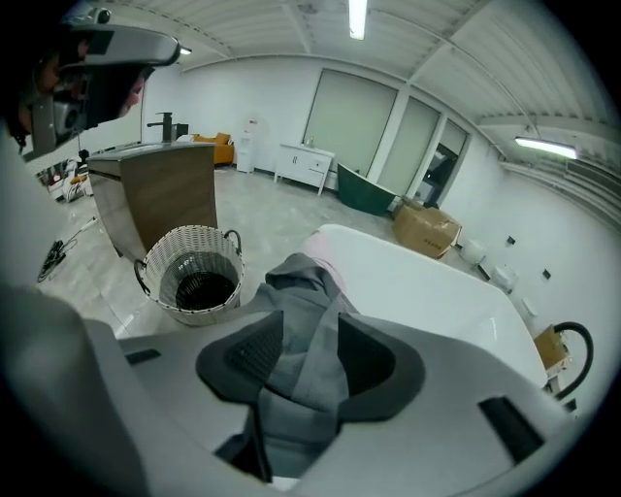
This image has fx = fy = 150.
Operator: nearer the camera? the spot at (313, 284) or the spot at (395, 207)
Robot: The spot at (313, 284).
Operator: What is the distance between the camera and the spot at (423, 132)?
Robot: 209 centimetres.
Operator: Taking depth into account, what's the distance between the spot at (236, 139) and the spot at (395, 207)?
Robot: 398 centimetres.
